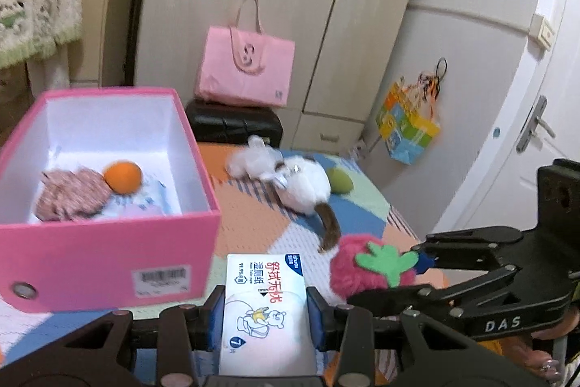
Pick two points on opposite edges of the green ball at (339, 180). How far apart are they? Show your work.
Real span ≈ 4.5 cm
Edge pixels: (337, 167), (343, 194)
Span in the image = √((343 − 337)² + (194 − 167)²) = 28 px
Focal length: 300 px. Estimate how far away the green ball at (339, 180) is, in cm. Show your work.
Distance from the camera = focal length × real span / span in the image = 300 × 4.5 / 28 = 48.2 cm
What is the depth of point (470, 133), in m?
0.76
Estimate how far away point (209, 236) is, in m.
0.23
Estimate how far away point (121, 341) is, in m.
0.07
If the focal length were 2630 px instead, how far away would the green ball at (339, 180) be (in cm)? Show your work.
Distance from the camera = focal length × real span / span in the image = 2630 × 4.5 / 28 = 422.7 cm
